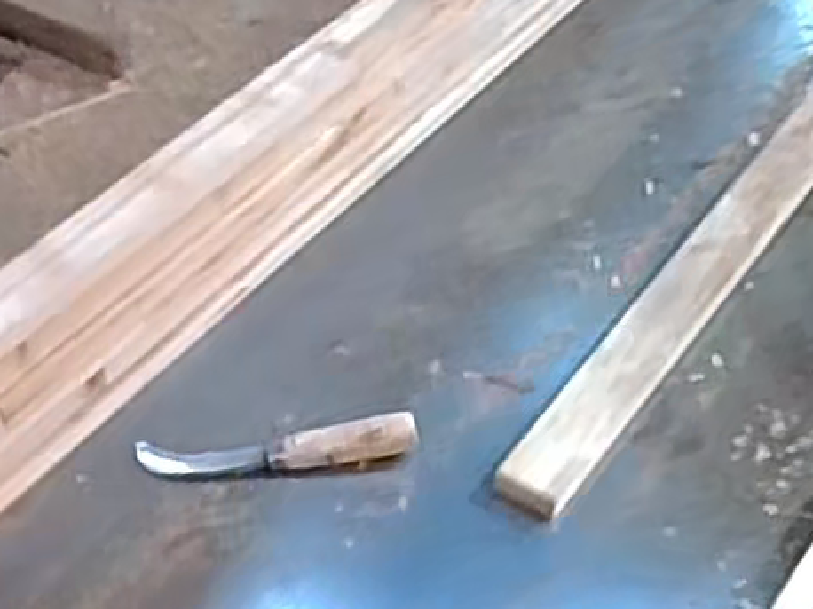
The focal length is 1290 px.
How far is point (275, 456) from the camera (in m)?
0.816
